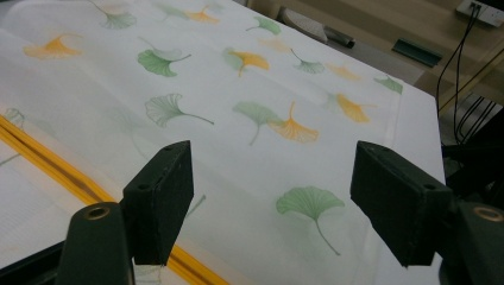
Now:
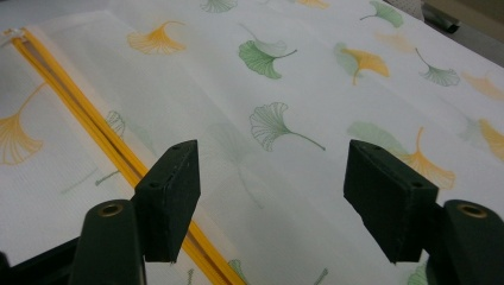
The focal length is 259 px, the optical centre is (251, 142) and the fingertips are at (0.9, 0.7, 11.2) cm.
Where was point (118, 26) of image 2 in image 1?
[11, 39]
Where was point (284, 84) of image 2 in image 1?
[179, 80]
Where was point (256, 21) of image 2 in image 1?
[154, 35]
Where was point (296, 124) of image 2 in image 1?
[189, 107]
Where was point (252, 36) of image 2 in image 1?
[150, 46]
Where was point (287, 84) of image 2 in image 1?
[181, 80]
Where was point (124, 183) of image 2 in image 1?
[26, 163]
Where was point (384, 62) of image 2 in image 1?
[265, 59]
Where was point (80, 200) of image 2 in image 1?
out of view
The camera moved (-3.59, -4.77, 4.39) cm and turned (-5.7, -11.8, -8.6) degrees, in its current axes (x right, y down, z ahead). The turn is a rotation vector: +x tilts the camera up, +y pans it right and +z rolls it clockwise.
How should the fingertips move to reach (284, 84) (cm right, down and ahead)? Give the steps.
In image 1: (179, 80)
Lens distortion: small
With the camera's turn undone = (179, 80) rotated by (5.7, 11.8, 8.6) degrees = (244, 48)
Shift in x = 244 - 284 = -40 px
Pixels from centre = 244 - 251 = -7 px
Depth = (focal length * move right - pixels from centre * move ahead) / shift = (259 * (-3.59) - (-7) * 4.39) / (-40) = (-929.81 - (-30.73)) / (-40) = -899.08 / (-40) = 22.5 cm
Right of the camera = (x - centre x) * depth / focal length = (284 - 251) * 22.5 / 259 = 2.9 cm
Down from the camera = (y - centre y) * depth / focal length = (84 - 142) * 22.5 / 259 = -5.0 cm
Offset = (right, down, depth) - fingertips = (2.9, -5.0, 22.5) - (0.9, 0.7, 11.2) = (2.0, -5.7, 11.3) cm
Between the fingers? no
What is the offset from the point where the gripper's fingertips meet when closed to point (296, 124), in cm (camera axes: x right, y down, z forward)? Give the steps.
In image 1: (189, 107)
Lens distortion: small
With the camera's turn undone = (189, 107) rotated by (5.7, 11.8, 8.6) degrees = (250, 77)
Shift in y = 77 - 124 = -47 px
Pixels from centre = 77 - 142 = -65 px
Depth = (focal length * move down - pixels from centre * move ahead) / shift = (259 * (-4.77) - (-65) * 4.39) / (-47) = (-1235.43 - (-285.35)) / (-47) = -950.08 / (-47) = 20.2 cm
Right of the camera = (x - centre x) * depth / focal length = (296 - 251) * 20.2 / 259 = 3.5 cm
Down from the camera = (y - centre y) * depth / focal length = (124 - 142) * 20.2 / 259 = -1.4 cm
Offset = (right, down, depth) - fingertips = (3.5, -1.4, 20.2) - (0.9, 0.7, 11.2) = (2.6, -2.1, 9.0) cm
Between the fingers? no
